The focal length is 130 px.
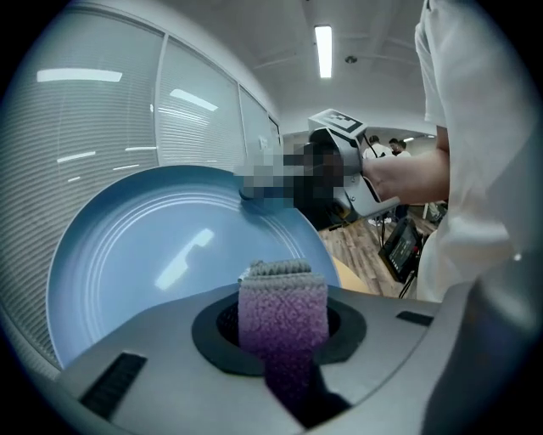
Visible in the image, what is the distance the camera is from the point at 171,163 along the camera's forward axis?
25.51 inches

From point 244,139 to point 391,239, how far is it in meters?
1.708

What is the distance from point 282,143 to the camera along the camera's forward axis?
3.256 m

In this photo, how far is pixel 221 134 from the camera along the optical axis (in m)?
1.054

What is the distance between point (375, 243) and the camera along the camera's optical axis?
4.973 ft

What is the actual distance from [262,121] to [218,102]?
3.908 ft

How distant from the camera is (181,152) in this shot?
70.7 centimetres

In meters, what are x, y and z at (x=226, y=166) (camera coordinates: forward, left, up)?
(1.159, 0.460, 0.486)

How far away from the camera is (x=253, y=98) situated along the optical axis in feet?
5.215

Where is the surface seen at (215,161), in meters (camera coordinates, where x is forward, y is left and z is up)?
(1.020, 0.512, 0.476)

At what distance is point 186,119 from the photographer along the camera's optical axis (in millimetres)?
685

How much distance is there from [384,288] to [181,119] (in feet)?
7.046

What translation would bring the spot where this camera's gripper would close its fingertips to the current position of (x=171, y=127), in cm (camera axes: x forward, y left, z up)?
(49.0, 66.5, 62.4)

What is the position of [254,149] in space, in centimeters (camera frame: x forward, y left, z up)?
(169.1, 27.5, 95.1)

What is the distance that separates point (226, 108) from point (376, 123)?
3.556 meters

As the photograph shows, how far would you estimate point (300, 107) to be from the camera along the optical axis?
276.9cm

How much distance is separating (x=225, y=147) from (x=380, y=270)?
6.725ft

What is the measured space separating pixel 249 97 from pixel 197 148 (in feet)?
4.662

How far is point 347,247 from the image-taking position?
1589mm
